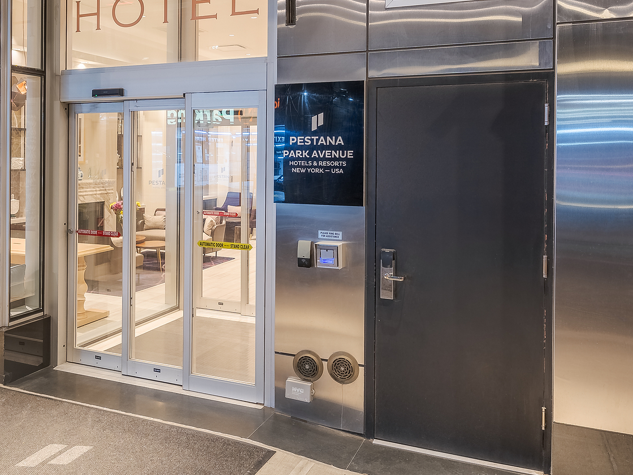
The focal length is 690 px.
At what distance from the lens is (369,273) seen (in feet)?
16.4

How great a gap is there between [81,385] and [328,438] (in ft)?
7.63

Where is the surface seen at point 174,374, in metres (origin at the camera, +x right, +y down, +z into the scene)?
(-1.31, 1.23, 6.02)

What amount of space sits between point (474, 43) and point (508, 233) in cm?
123

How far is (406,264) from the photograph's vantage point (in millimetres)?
4907

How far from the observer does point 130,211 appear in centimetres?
612

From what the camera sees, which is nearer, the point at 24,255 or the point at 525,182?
the point at 525,182

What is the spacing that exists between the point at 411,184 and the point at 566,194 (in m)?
1.04

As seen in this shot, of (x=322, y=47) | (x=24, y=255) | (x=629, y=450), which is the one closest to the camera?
(x=629, y=450)

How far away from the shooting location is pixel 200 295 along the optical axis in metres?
6.03

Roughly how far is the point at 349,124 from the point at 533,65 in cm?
121

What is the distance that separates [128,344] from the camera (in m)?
6.17

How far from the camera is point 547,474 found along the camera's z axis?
4607 millimetres

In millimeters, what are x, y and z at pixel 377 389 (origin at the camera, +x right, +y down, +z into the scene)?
(398, 1100, 4986)

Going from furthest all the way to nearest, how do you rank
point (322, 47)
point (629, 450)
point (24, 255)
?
point (24, 255), point (322, 47), point (629, 450)

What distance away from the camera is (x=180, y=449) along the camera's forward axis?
4573 millimetres

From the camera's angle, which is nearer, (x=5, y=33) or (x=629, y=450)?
(x=629, y=450)

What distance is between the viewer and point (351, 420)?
5070 millimetres

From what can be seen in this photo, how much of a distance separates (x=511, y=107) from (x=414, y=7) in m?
0.93

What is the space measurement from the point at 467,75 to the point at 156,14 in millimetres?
3916

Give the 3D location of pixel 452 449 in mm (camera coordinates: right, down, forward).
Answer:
(885, 1456, 4805)

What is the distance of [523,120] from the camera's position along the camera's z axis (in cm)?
463

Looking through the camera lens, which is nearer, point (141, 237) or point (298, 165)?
point (298, 165)
